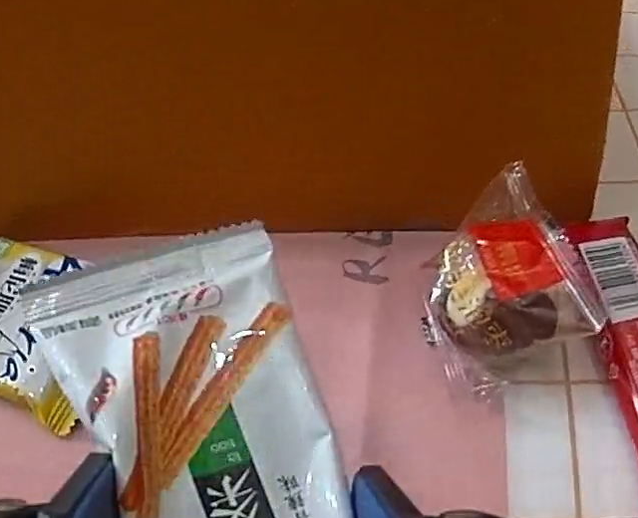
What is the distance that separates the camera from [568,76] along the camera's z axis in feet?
0.73

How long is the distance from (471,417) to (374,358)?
39mm

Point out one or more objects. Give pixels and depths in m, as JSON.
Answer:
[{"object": "white breadstick packet", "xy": [209, 408], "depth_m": 0.141}]

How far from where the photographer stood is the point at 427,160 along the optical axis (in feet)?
0.84

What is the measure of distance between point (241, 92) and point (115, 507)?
154mm

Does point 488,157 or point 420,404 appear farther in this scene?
point 488,157

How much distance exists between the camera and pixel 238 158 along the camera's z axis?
262mm

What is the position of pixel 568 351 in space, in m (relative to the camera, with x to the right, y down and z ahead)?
(0.084, 0.030, 0.238)

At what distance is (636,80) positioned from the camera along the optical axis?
1.100ft

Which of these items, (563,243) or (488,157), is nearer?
(563,243)

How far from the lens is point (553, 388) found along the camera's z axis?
229mm

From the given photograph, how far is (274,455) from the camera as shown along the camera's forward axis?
13.8 centimetres

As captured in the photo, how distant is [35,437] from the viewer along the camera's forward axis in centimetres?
23.5

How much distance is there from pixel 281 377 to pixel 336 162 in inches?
5.04

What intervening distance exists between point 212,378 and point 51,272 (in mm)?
150

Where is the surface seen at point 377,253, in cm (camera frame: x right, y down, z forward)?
(2.1, -0.2, 27.5)

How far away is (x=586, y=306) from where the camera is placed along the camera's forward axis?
0.20m

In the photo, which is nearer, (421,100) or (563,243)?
(563,243)
